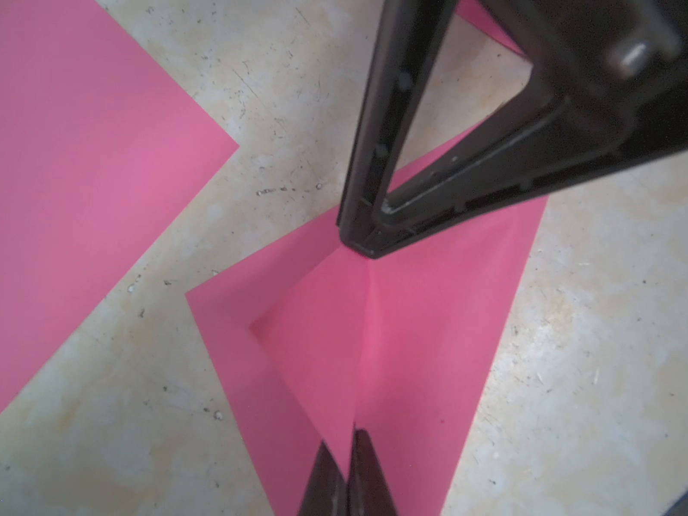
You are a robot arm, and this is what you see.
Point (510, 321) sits 134 millimeters from the camera.
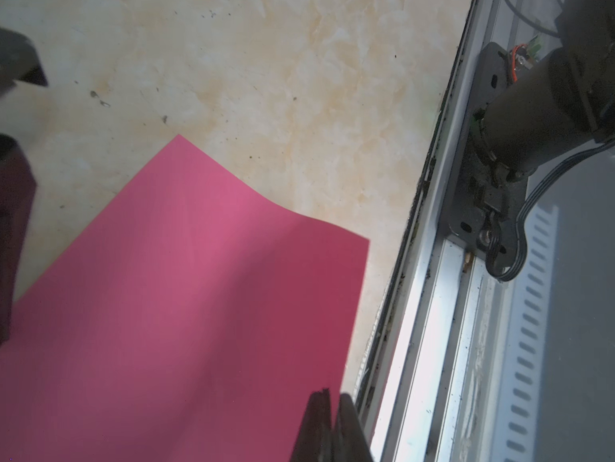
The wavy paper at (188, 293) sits 147 millimeters from the camera.
